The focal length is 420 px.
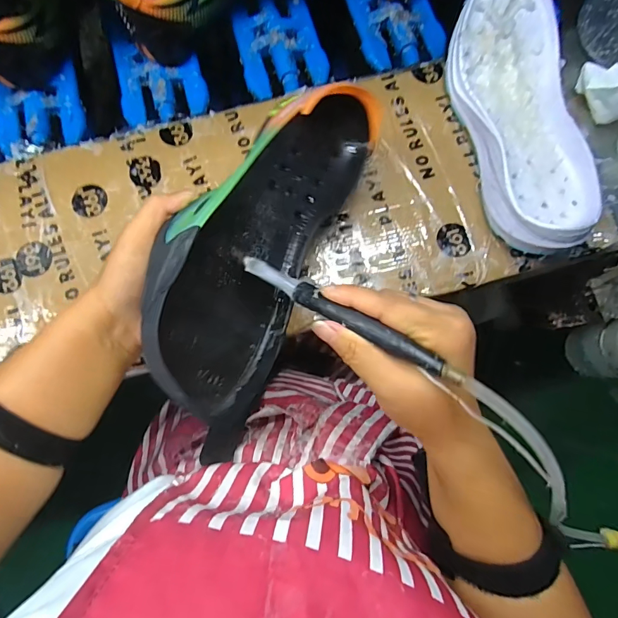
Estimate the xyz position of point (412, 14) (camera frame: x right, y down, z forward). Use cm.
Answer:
(12.0, -34.4, 48.5)

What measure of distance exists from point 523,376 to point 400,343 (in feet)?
3.809

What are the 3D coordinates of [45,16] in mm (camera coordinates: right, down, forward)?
(-278, -310, 424)

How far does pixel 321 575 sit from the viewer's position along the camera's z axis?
0.195 metres

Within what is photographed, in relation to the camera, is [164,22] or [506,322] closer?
[164,22]

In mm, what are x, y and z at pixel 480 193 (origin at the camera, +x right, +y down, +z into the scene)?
(165, -112, 407)

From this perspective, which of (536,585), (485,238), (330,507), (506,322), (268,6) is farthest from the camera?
(506,322)

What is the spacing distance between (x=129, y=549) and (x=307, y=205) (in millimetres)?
259

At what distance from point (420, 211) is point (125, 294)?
279 mm

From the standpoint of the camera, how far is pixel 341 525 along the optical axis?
0.743 ft

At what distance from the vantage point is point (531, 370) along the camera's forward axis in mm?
1204

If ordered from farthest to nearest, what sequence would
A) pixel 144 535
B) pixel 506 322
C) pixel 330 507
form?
pixel 506 322 → pixel 330 507 → pixel 144 535

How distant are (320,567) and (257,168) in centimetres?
25.3

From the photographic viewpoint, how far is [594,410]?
50.67 inches

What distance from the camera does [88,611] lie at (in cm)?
16.3

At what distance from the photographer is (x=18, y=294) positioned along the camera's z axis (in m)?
0.380

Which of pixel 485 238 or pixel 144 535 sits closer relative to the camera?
pixel 144 535

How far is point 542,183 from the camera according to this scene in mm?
389

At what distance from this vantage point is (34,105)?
0.450 meters

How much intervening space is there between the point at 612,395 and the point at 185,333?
4.416ft

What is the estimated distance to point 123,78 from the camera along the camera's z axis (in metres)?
0.469

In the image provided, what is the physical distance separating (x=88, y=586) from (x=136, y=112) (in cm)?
45.9
